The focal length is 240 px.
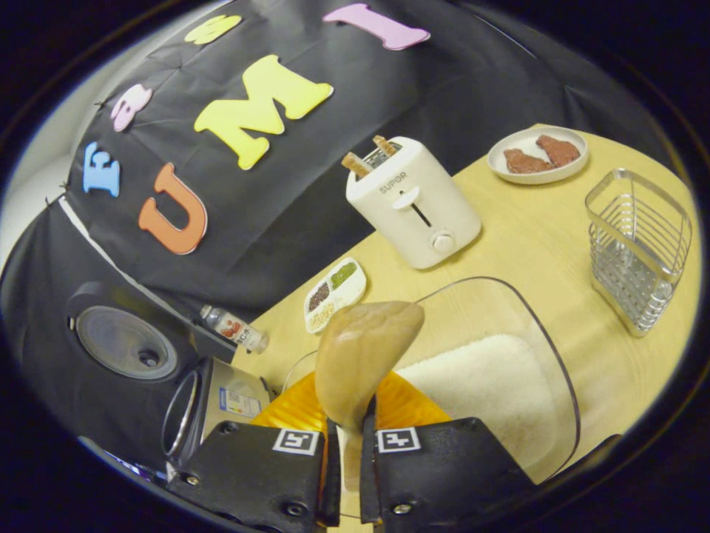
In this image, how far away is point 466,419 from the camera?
2.59 inches

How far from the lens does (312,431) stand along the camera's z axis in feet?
0.212

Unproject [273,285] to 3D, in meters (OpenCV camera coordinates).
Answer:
(-0.274, 0.072, 0.759)

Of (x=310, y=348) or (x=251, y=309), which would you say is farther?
(x=251, y=309)

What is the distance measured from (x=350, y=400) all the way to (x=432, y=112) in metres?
0.660

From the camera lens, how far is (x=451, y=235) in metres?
0.291

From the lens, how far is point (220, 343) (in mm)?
872

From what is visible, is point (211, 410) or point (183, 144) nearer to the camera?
point (211, 410)

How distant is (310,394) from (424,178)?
0.260m

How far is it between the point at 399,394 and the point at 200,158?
29.95 inches

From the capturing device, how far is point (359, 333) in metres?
0.075

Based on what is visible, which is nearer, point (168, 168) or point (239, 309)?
point (168, 168)

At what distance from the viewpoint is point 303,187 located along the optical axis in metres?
0.591

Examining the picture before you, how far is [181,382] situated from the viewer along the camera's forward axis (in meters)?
0.322

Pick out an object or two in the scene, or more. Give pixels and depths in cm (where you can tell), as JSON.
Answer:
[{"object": "rice", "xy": [486, 385], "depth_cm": 15.2}, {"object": "wooden spoon", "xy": [362, 357], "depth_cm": 7.6}, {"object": "clear container", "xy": [560, 385]}]

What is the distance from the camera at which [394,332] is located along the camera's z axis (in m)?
0.076

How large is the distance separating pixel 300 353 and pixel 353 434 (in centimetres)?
37.5

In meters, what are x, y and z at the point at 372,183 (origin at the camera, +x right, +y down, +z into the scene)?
(0.021, -0.110, 0.261)
